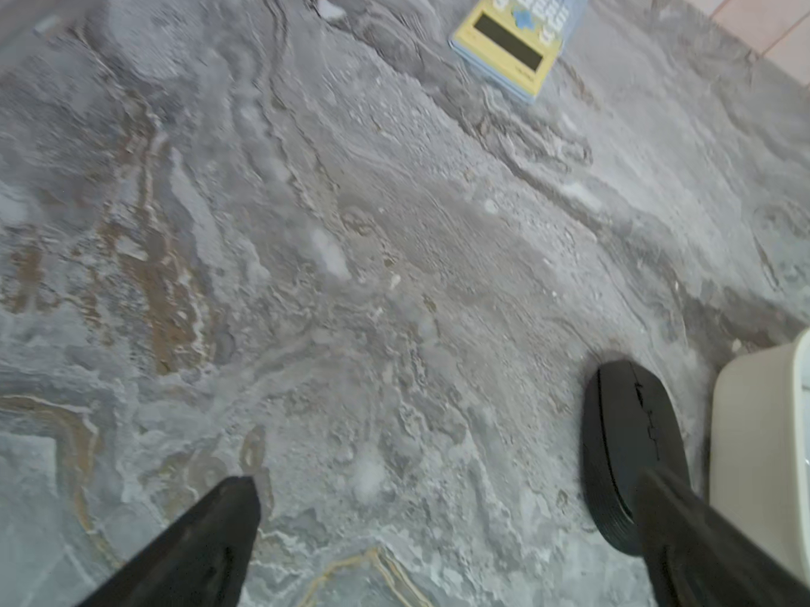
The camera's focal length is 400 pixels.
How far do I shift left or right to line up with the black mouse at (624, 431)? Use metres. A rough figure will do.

Right by 0.10 m.

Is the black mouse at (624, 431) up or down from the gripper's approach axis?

Down.

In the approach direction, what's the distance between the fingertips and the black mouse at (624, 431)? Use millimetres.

96 mm.

